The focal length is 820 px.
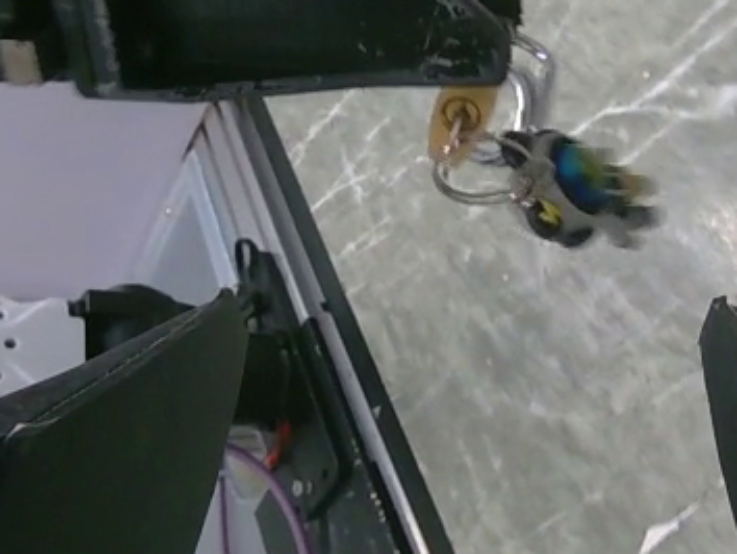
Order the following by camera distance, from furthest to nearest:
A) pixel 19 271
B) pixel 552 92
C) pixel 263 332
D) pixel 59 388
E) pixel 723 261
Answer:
pixel 19 271 > pixel 263 332 > pixel 552 92 > pixel 723 261 > pixel 59 388

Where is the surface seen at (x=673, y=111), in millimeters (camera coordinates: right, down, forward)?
(132, -72, 339)

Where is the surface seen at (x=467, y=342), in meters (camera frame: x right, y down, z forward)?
(0.054, 0.035, 0.441)

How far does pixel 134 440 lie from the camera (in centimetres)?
11.3

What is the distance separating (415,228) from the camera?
492mm

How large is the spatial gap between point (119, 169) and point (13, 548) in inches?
28.93

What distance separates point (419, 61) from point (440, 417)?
1.017ft

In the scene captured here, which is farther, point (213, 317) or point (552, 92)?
point (552, 92)

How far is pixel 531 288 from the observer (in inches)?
15.89

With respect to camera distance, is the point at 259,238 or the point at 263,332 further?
the point at 259,238

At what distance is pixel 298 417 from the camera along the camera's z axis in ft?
1.835

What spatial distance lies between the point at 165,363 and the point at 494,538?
32.3 centimetres

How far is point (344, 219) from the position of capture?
559 mm

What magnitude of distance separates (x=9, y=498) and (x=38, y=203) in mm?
746

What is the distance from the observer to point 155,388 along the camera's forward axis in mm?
119

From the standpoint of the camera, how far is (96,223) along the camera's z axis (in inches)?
32.40

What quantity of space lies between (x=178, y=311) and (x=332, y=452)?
0.423 feet

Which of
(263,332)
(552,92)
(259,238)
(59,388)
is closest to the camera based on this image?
(59,388)

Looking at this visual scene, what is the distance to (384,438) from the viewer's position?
49.9cm

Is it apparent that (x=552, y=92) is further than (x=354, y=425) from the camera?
No

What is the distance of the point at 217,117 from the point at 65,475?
68.3 centimetres

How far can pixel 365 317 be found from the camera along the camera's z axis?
0.526 metres

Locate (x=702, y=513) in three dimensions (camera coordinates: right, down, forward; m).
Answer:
(0.131, 0.093, 0.311)
